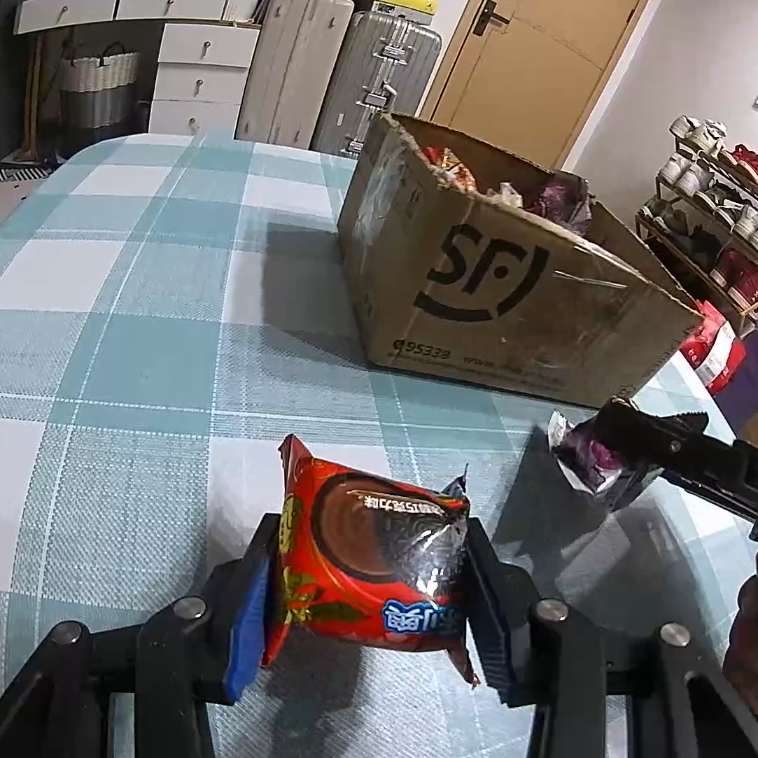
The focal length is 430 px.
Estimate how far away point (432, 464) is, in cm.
22.8
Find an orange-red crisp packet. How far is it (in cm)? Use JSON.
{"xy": [369, 549], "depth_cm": 9.7}
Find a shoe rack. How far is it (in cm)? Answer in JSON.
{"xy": [726, 299], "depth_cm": 137.6}
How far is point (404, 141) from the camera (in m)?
0.221
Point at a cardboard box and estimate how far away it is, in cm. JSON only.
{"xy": [466, 287], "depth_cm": 20.6}
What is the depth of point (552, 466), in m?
0.255
